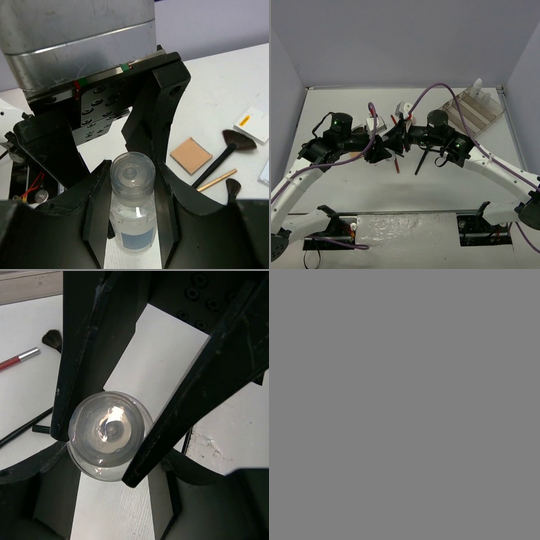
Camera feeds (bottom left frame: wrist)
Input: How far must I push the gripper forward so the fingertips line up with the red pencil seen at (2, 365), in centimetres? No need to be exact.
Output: 23 centimetres more.
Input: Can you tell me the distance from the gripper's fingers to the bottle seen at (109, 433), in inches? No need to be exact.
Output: 3 inches, roughly.
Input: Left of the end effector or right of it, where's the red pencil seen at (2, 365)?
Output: Looks like left.
